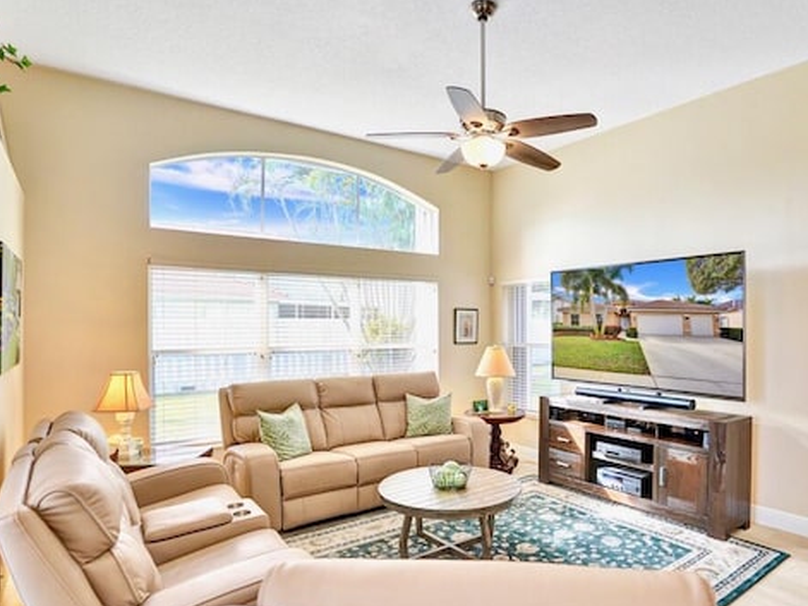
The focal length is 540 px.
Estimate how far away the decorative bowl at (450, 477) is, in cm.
327.9
